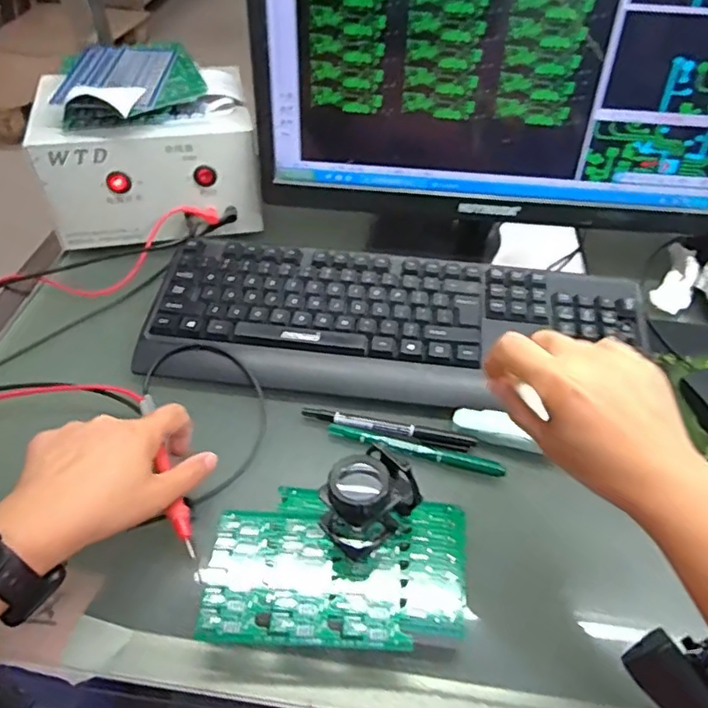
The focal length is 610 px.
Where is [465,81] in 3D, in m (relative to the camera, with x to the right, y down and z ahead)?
(0.095, -0.229, 0.532)

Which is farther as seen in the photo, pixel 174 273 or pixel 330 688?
pixel 174 273

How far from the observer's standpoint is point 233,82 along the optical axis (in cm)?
64.6

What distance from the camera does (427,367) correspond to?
0.509m

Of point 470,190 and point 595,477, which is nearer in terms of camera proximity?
point 595,477

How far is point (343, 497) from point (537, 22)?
0.404 meters

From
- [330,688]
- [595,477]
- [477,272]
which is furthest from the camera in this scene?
[477,272]

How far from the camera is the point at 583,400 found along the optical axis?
1.061ft

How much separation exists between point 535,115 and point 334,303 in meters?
0.237

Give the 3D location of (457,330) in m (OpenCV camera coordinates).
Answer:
(0.089, -0.019, 0.527)

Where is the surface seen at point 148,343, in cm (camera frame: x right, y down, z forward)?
(-17.5, -0.8, 52.7)

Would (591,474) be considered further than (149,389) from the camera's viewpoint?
No

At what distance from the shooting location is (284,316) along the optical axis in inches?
21.18

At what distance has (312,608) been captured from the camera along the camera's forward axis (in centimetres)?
36.4

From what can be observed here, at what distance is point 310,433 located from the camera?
0.485 metres

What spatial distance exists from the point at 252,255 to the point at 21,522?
32.4 cm

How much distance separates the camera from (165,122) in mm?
582

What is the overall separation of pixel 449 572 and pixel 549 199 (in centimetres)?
36.6

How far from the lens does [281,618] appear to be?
359mm

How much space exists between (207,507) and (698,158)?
50.8cm

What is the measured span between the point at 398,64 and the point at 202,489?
1.255 feet

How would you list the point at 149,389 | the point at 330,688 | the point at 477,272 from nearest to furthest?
the point at 330,688 < the point at 149,389 < the point at 477,272

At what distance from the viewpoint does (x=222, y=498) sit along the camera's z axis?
0.443m
